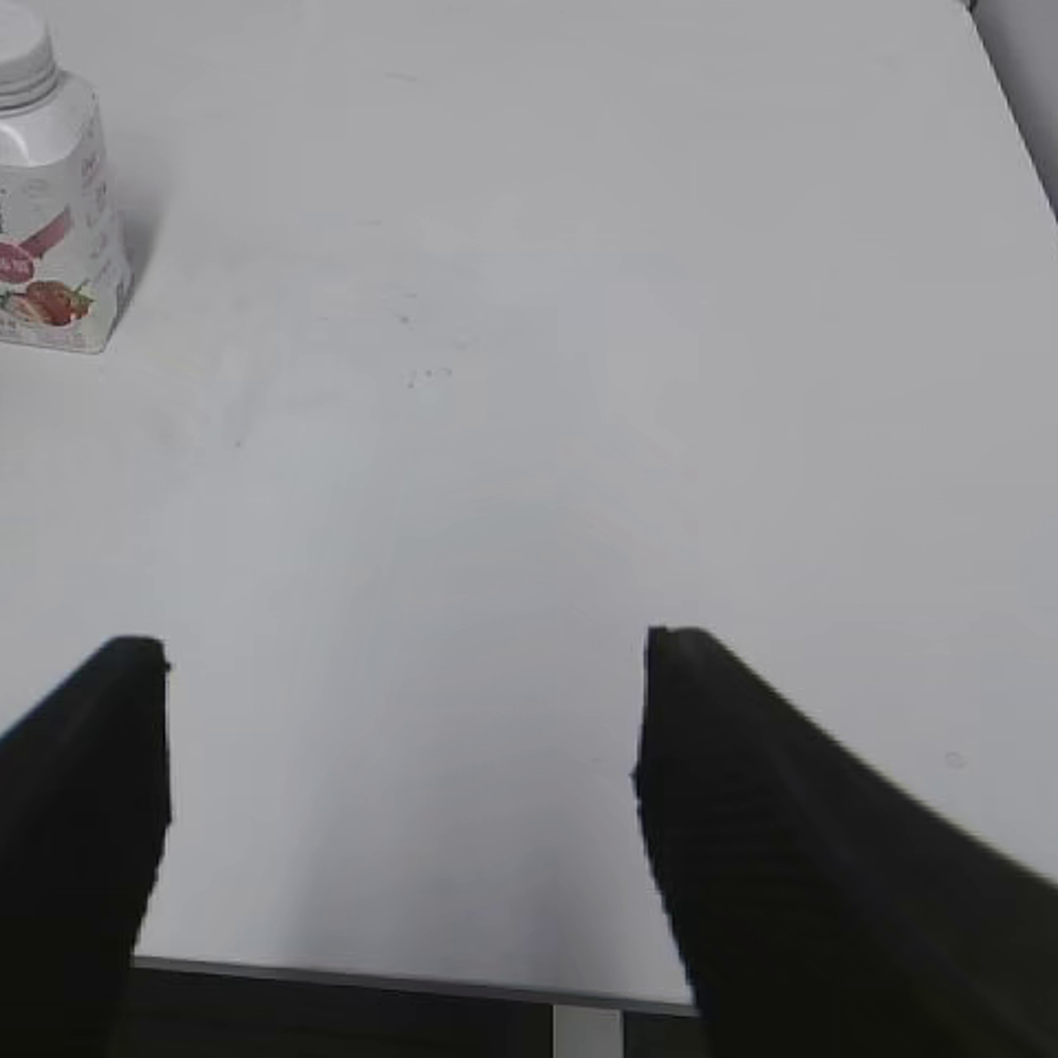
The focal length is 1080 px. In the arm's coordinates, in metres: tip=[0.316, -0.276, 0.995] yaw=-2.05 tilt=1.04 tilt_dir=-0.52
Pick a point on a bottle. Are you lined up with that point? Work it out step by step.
Bottle: at (27, 210)
Where the gripper would land if it went straight down: (343, 1048)
Error right in the image ≈ -0.120 m
Error up in the image ≈ 0.260 m
Image right, in the arm's axes = (cos(yaw), sin(yaw)) = (cos(-2.05), sin(-2.05)) = (-0.461, -0.887)
Image up, in the arm's axes = (-sin(yaw), cos(yaw)) = (0.887, -0.461)
Move = error right * image right + error up * image up = -0.120 * (-0.461, -0.887) + 0.260 * (0.887, -0.461) = (0.286, -0.013) m
Target = tip + move = (0.316, -0.276) + (0.286, -0.013) = (0.602, -0.289) m
Length of the move = sqrt(0.286^2 + (-0.013)^2) = 0.286 m
Lined up (within 0.02 m)? 0.286 >= 0.02, so no
